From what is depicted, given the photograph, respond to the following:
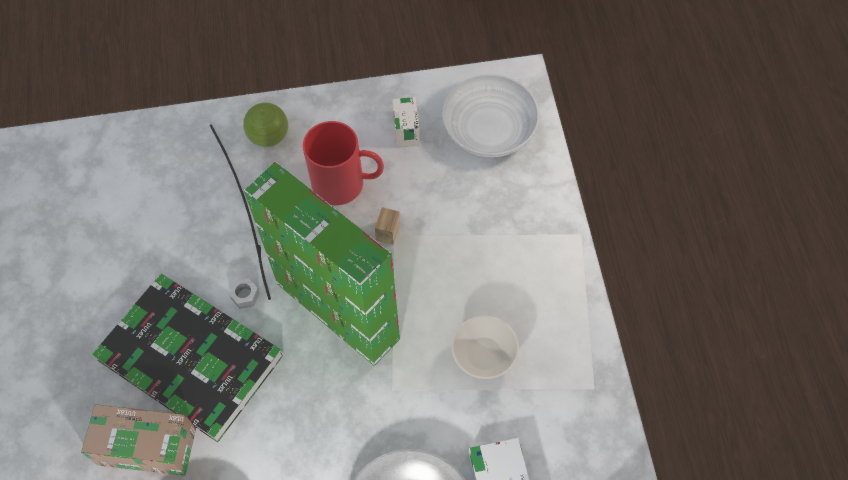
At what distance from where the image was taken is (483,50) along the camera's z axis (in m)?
2.528

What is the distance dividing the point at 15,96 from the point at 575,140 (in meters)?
1.430

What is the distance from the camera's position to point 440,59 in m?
2.516

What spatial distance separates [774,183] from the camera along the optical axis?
2.333 meters

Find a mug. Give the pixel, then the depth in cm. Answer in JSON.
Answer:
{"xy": [334, 151], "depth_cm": 155.9}

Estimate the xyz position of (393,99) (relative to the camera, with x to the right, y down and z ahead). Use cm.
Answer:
(-5.0, -22.9, 157.9)

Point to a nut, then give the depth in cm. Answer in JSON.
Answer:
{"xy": [248, 299], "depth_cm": 145.5}

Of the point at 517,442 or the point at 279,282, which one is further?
the point at 279,282

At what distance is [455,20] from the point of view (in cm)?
257.5

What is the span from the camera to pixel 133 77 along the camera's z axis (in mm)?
2503

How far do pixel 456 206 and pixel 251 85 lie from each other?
1.117m

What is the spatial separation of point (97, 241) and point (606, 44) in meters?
1.503

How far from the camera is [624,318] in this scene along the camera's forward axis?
217.8 centimetres

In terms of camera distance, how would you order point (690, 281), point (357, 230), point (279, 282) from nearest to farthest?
point (357, 230) → point (279, 282) → point (690, 281)

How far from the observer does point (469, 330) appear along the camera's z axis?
4.695ft

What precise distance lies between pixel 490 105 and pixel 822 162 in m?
1.127

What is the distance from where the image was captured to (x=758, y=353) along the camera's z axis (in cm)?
213.6

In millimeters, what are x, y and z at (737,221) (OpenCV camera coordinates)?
(741, -44, 2287)

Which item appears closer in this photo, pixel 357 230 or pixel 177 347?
pixel 357 230
